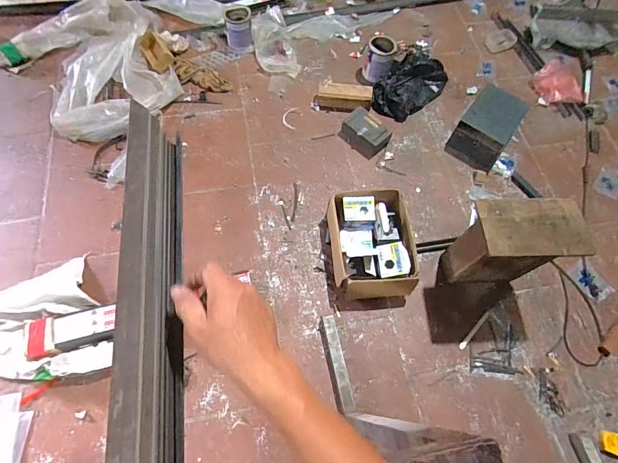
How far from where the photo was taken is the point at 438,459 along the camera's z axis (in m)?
0.384

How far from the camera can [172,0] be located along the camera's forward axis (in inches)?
73.19

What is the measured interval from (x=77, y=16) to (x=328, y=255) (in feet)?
5.460

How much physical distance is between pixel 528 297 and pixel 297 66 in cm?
139.2

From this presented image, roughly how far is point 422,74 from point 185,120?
108.2 centimetres

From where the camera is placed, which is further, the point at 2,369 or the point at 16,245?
the point at 16,245

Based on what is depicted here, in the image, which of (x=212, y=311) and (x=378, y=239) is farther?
(x=378, y=239)

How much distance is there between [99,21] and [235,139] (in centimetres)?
94.1

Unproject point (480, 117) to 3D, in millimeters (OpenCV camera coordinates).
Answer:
(685, -453, 1482)

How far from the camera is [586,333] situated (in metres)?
1.315

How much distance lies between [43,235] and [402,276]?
52.42 inches

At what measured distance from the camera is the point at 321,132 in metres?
1.620

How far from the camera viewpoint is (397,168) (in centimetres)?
155.7

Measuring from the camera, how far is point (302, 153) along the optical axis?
1.565 m

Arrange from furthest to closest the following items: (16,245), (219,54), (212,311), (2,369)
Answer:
(219,54), (16,245), (2,369), (212,311)

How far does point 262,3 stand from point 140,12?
0.595 m

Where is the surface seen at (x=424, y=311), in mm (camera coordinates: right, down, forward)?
(406, 280, 1308)

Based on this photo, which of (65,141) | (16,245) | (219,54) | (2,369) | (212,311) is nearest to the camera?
(212,311)

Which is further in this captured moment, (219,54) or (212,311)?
(219,54)

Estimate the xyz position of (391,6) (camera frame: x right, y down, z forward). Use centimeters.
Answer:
(43.2, -117.6, 194.3)

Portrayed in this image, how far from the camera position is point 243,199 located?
146.4cm

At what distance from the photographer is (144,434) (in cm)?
34.7

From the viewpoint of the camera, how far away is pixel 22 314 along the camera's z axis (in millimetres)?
1204
